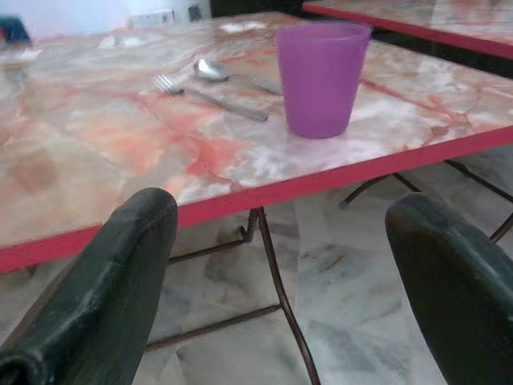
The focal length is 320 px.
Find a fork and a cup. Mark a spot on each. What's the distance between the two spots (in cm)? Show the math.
Fork: at (204, 94), depth ≈ 38.8 cm
Cup: at (321, 79), depth ≈ 24.0 cm
Gap in the image plane ≈ 11.6 cm
Depth gap = 38.8 - 24.0 = 14.8 cm
Straight-line distance = sqrt(gap in the image plane^2 + depth gap^2) = sqrt(11.6^2 + 14.8^2) = 18.8 cm
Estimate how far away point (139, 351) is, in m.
0.07
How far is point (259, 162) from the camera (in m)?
0.25
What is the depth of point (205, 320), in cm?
92.9
